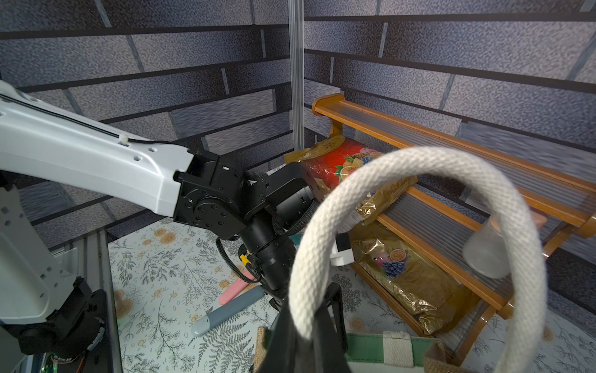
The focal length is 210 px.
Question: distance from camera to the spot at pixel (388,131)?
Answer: I'd estimate 40.1 cm.

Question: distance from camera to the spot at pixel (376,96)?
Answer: I'd estimate 58.1 cm.

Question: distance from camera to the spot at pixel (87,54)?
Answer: I'd estimate 45.2 cm.

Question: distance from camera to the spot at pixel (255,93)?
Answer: I'd estimate 73.7 cm.

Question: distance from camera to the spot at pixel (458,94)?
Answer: I'd estimate 44.5 cm.

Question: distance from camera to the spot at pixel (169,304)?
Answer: I'd estimate 45.6 cm.

